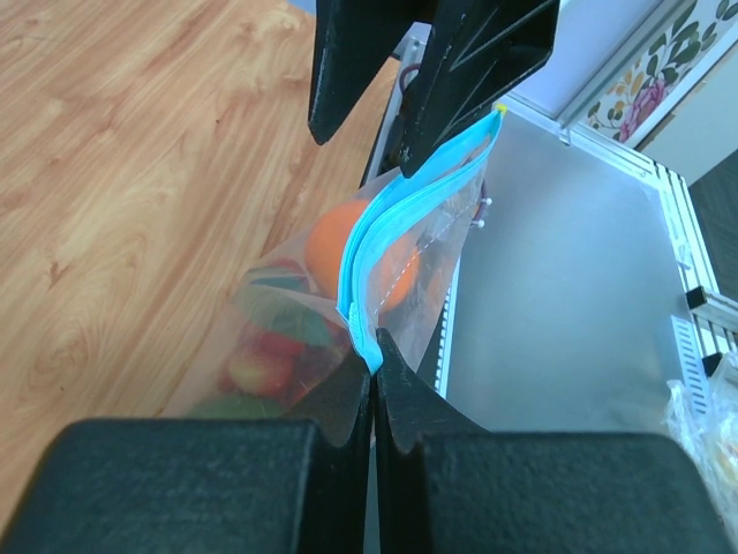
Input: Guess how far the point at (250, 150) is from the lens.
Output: 47.8cm
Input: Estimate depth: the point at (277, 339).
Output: 34.2cm
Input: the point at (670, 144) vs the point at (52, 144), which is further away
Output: The point at (670, 144)
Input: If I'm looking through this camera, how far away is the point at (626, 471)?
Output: 3.1cm
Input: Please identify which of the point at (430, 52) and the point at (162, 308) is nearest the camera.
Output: The point at (430, 52)
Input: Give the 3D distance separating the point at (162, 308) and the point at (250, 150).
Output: 20.2cm
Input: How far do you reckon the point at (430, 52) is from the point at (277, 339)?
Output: 25.0cm
